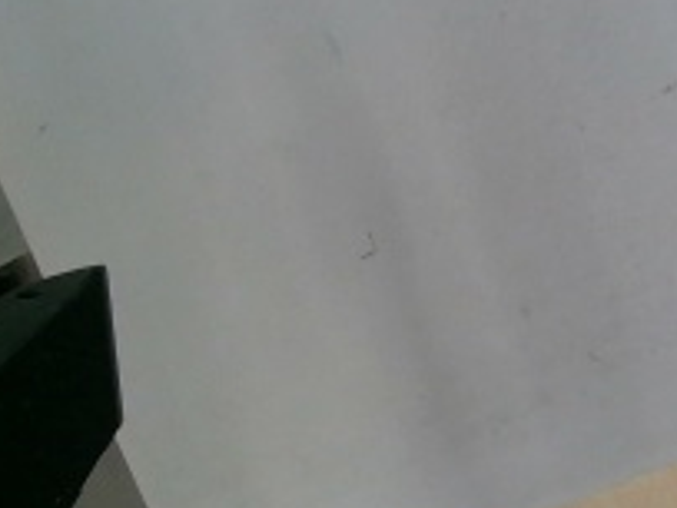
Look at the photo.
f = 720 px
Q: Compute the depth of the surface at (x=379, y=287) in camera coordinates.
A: 23.0 centimetres
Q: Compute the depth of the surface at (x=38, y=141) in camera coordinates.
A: 22.7 centimetres
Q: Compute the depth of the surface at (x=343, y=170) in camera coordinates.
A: 22.6 centimetres
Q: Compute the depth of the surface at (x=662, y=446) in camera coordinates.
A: 23.4 centimetres
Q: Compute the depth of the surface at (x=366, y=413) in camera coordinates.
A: 23.5 centimetres
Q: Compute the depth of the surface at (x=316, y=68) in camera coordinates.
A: 22.2 centimetres
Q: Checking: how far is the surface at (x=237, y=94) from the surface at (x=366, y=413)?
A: 10.9 centimetres
